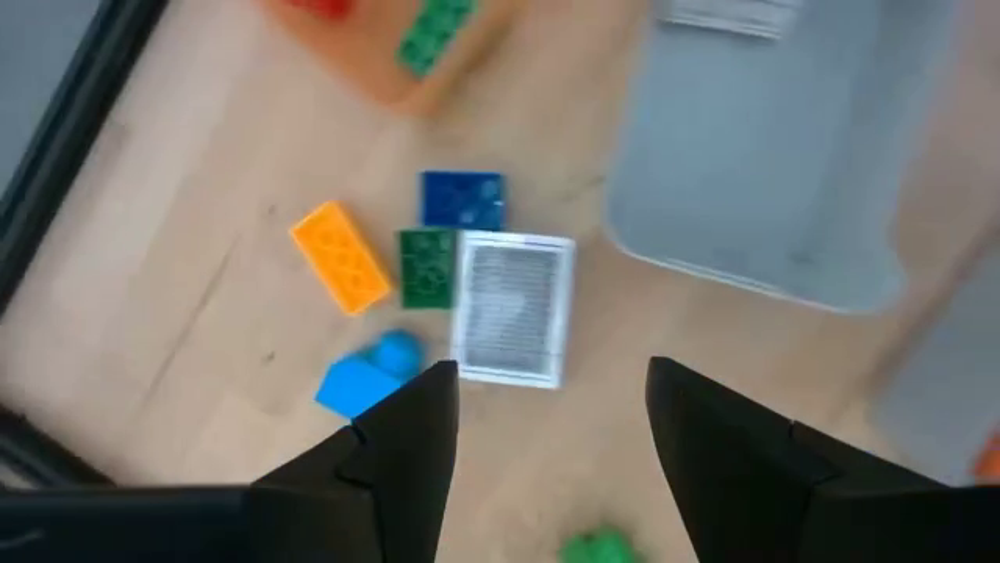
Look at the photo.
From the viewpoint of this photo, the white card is 0.300m away.
